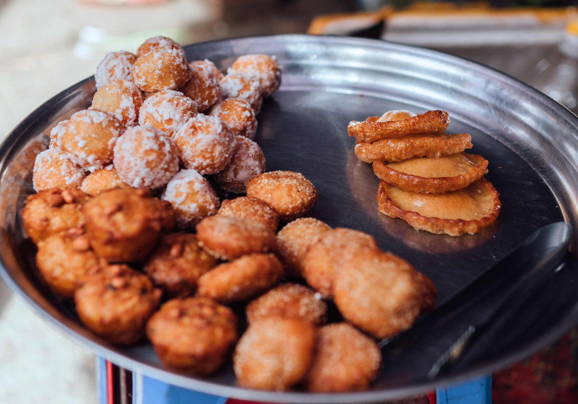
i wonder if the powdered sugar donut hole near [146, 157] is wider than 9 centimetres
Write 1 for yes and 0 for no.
0
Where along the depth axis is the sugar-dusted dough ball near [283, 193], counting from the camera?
roughly 41.5 centimetres
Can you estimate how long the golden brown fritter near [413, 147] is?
roughly 8.7 centimetres
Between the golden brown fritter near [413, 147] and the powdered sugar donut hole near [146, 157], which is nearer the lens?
the powdered sugar donut hole
